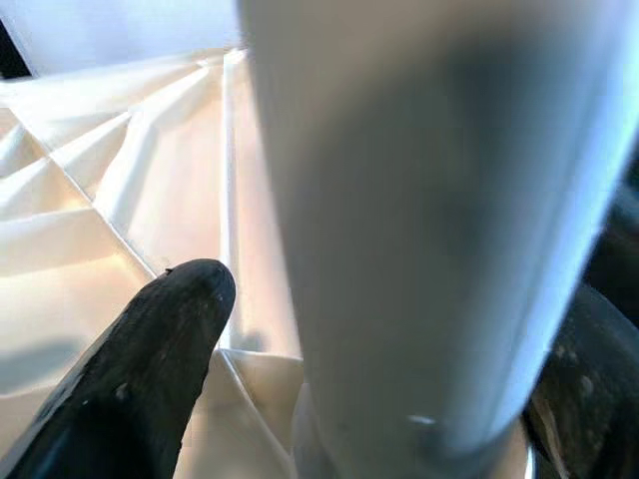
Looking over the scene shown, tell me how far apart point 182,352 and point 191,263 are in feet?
0.095

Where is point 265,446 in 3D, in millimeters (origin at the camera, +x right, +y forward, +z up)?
(-15, 114, -60)

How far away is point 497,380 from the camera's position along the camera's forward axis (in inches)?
2.43

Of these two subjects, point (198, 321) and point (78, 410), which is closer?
point (78, 410)

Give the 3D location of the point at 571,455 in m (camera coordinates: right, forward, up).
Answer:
(0.040, 0.063, -0.035)

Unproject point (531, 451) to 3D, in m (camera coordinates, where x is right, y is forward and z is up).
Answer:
(0.036, 0.068, -0.037)

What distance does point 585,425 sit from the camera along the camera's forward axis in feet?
0.201

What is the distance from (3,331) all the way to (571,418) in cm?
20.4

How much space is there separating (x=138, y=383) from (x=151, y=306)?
0.051ft

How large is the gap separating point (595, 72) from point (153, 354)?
9.3 cm

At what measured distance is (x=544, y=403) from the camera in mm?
68

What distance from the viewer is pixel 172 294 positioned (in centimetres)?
7.6

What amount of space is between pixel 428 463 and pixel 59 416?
5.5 cm

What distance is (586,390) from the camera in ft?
0.201

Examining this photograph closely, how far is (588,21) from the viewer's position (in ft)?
0.214

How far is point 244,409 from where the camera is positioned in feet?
0.400

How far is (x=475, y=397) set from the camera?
0.198 feet

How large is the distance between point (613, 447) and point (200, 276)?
76mm

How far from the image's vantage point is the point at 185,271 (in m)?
0.089
